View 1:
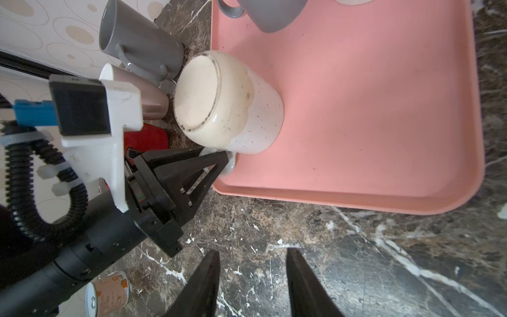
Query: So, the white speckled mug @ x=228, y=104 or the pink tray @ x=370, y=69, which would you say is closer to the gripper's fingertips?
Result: The white speckled mug
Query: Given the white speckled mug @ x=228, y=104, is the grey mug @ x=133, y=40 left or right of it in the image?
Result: Left
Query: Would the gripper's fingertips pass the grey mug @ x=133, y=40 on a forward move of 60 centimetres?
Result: Yes
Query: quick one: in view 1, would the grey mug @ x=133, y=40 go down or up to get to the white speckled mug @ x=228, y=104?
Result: Down
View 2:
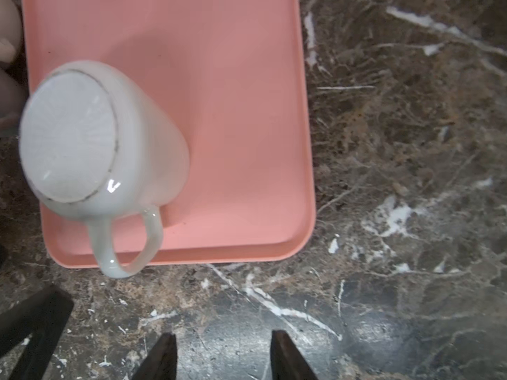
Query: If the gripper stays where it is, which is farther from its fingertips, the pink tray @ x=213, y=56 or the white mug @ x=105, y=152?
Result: The pink tray
